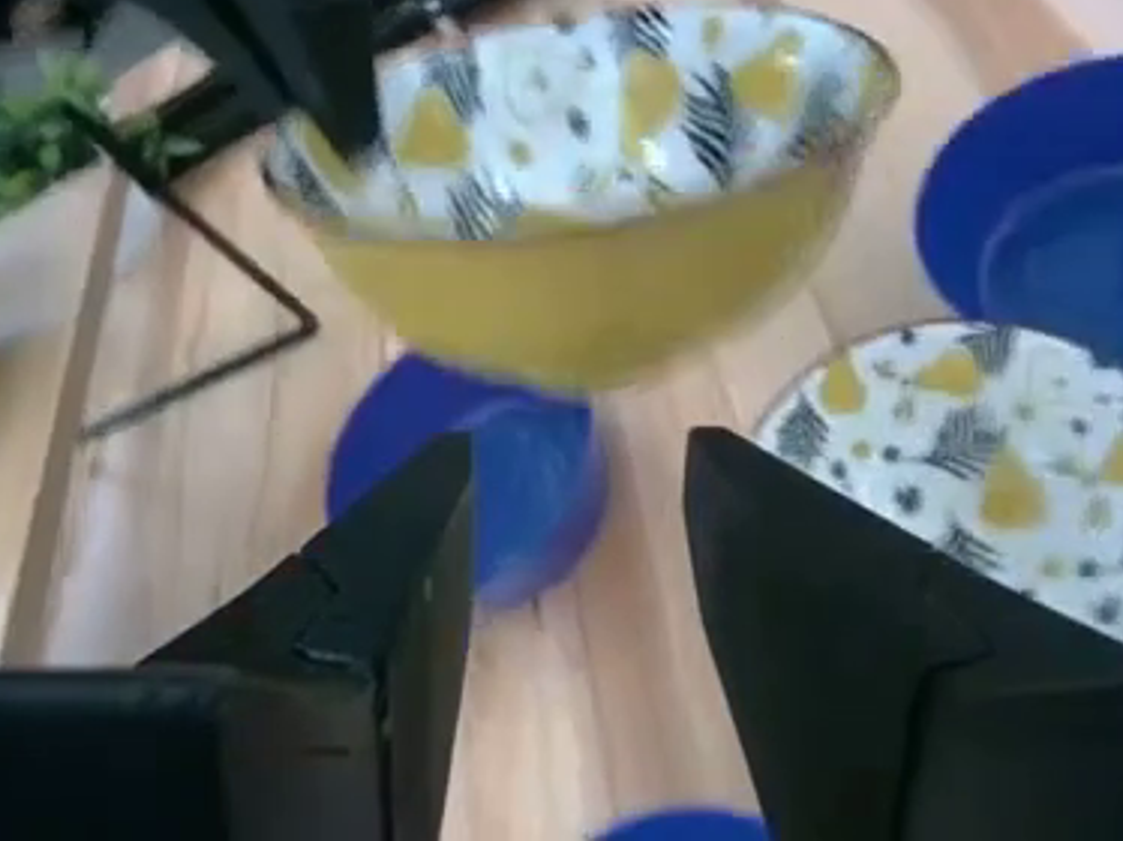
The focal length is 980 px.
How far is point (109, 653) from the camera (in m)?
0.483
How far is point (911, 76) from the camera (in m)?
0.431
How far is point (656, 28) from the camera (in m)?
0.238
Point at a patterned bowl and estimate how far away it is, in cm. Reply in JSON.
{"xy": [523, 196], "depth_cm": 25.0}
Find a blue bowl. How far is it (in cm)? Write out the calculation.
Position in the image: (535, 437)
Edges: (360, 403), (594, 539)
Size in pixels = sqrt((594 - 360)**2 + (539 - 403)**2) = 271 px
True size ~ 11.6 cm
Depth = focal length * true size / size in pixels = 980 * 11.6 / 271 = 41.9 cm
